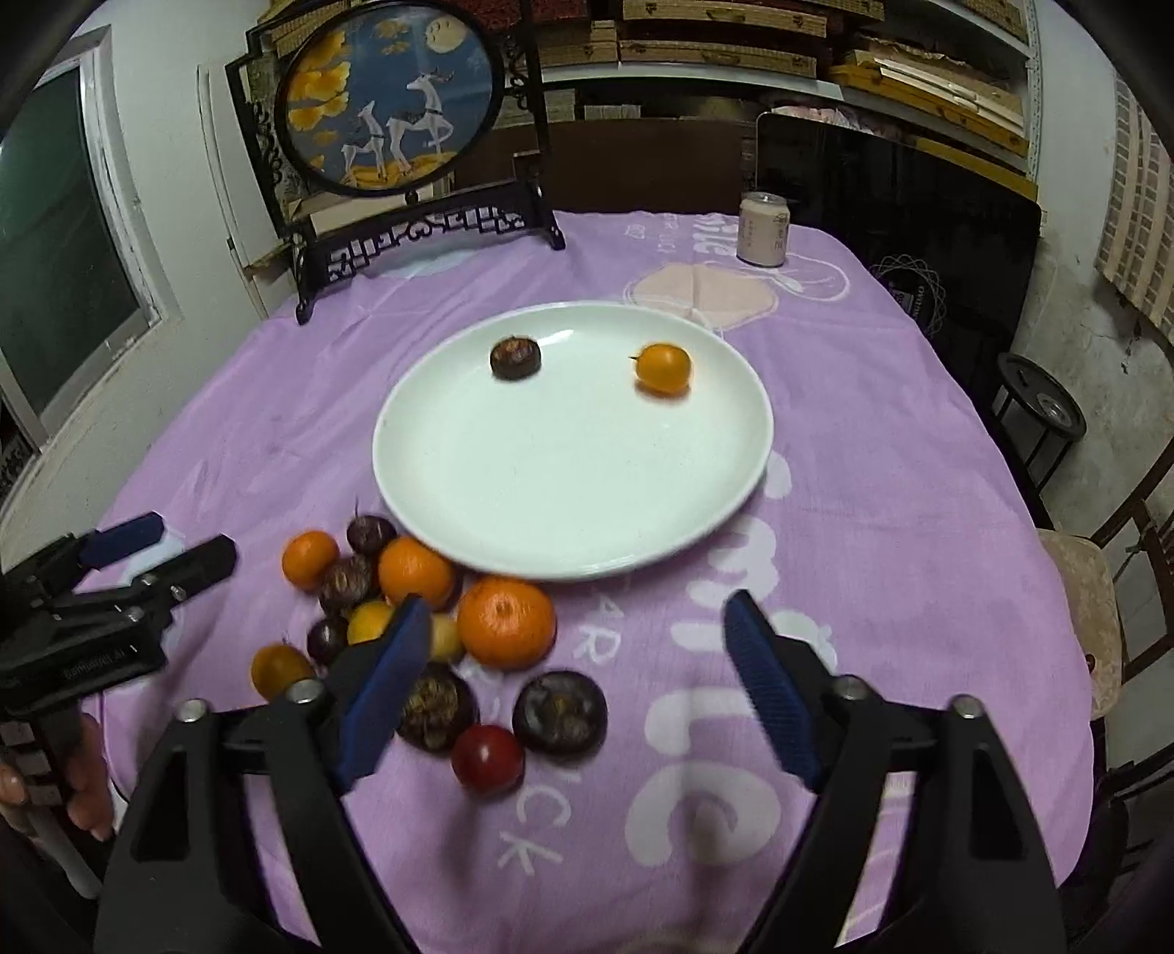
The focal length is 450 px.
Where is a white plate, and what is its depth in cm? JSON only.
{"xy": [564, 472], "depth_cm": 27.6}
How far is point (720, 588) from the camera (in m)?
0.220
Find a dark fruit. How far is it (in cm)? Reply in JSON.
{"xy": [560, 710], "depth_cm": 16.8}
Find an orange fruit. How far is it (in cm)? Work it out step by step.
Location: (503, 617)
Edge pixels: (457, 616), (554, 630)
Span in pixels = sqrt((554 - 457)^2 + (630 - 616)^2) = 98 px
Actual span: about 4.4 cm
Distance = focal length * actual span / span in pixels = 450 * 4.4 / 98 = 20.2 cm
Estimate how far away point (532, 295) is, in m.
0.458
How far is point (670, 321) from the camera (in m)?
0.338
